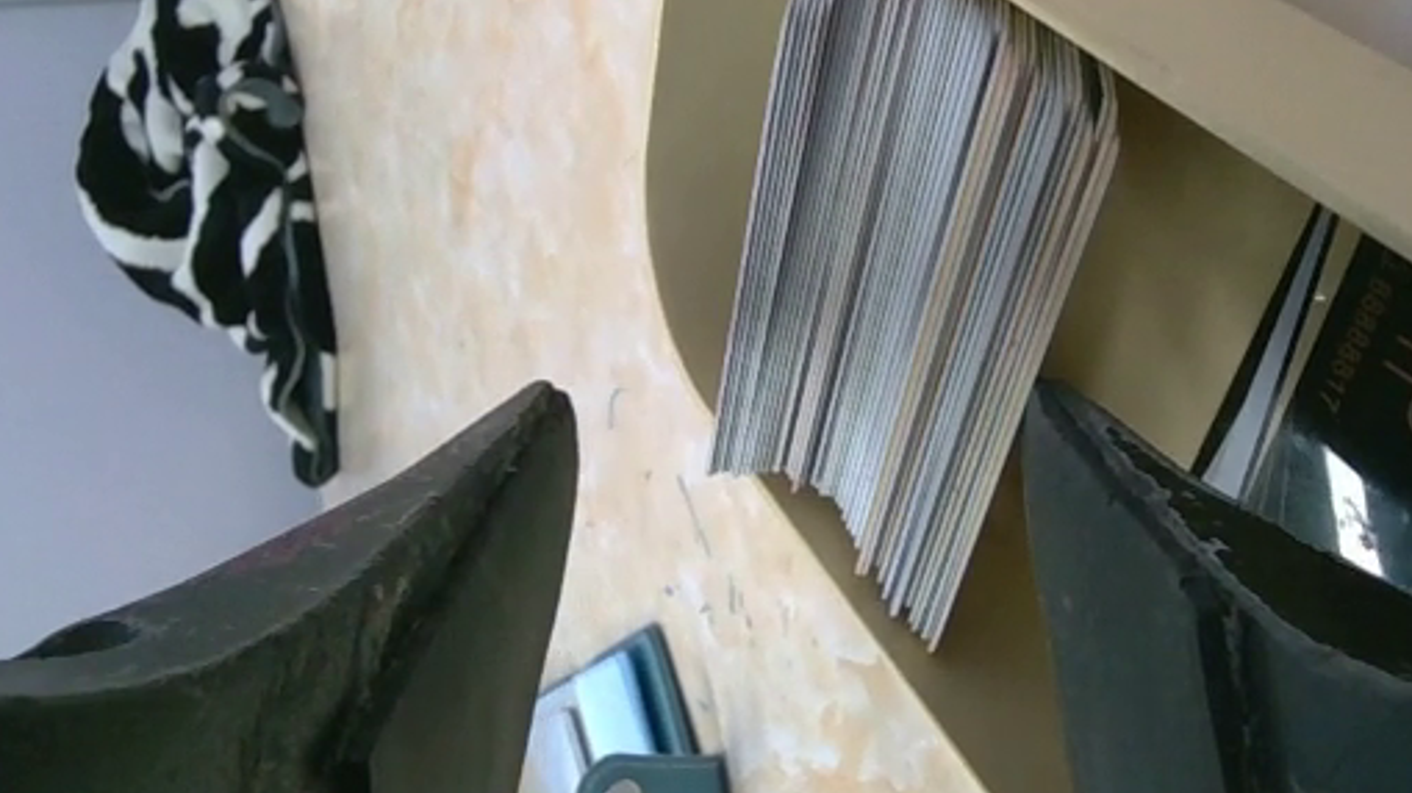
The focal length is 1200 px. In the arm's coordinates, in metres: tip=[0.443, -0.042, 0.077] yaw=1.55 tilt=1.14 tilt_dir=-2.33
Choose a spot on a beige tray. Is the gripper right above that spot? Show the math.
Beige tray: pixel (1274, 117)
Going straight down, the gripper lands at: (958, 371)
Error right in the picture ≈ 0.050 m
Error up in the picture ≈ 0.040 m
Picture right, in the arm's axes = (cos(yaw), sin(yaw)) = (cos(1.55), sin(1.55)) = (0.021, 1.000)
Picture up, in the arm's axes = (-sin(yaw), cos(yaw)) = (-1.000, 0.021)
Move = error right * picture right + error up * picture up = 0.050 * (0.021, 1.000) + 0.040 * (-1.000, 0.021) = (-0.039, 0.051) m
Target = tip + move = (0.443, -0.042) + (-0.039, 0.051) = (0.404, 0.009) m
Length of the move = sqrt((-0.039)^2 + 0.051^2) = 0.064 m
Lined up (within 0.02 m)? 0.064 >= 0.02, so no
